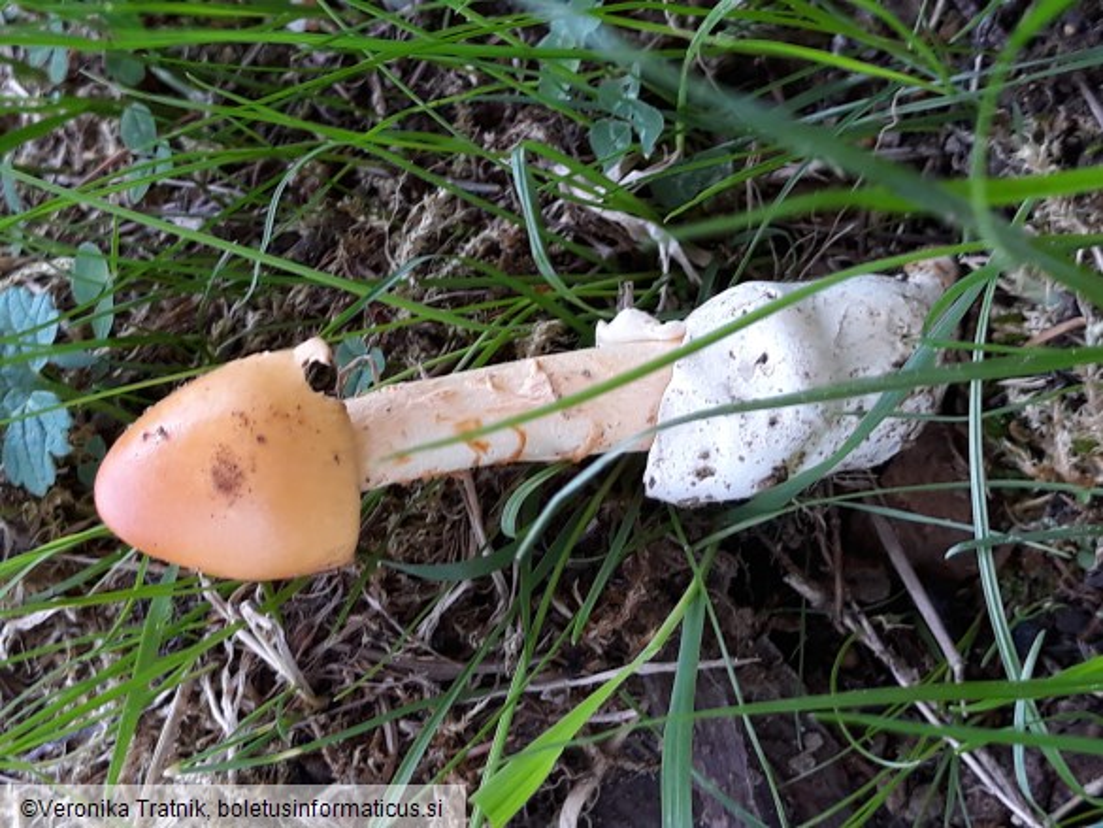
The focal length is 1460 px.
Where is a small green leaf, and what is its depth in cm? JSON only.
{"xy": [93, 287], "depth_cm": 29.8}
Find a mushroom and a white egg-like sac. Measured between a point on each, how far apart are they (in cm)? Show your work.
Mushroom: at (323, 449), depth ≈ 23.4 cm
White egg-like sac: at (789, 366), depth ≈ 23.9 cm
Gap in the image plane ≈ 7.7 cm
Depth gap = 23.9 - 23.4 = 0.5 cm
Distance = sqrt(gap in the image plane^2 + depth gap^2) = sqrt(7.7^2 + 0.5^2) = 7.7 cm
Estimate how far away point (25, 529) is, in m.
0.324
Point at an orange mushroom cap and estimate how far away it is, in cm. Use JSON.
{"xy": [238, 474], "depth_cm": 22.7}
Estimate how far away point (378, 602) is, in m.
0.291
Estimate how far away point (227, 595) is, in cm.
29.2
